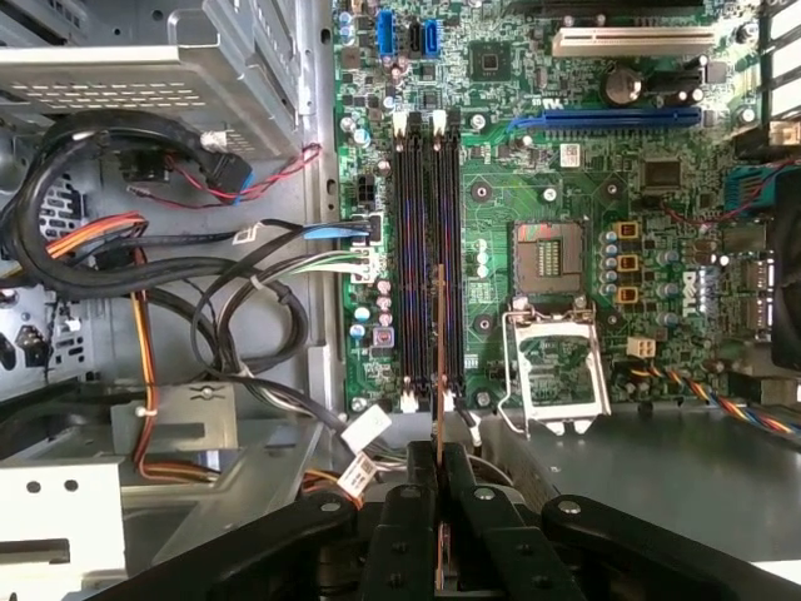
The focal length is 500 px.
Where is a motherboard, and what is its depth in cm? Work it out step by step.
Pixel: (541, 157)
Opposite edges: (369, 217), (757, 209)
Size in the image = √((757 − 369)² + (217 − 209)²) = 388 px
Actual size ≈ 21.3 cm
Depth = focal length × actual size ÷ size in the image = 500 × 21.3 ÷ 388 = 27.4 cm
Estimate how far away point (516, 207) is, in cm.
28.0
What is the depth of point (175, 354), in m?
0.29
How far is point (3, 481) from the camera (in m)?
0.13
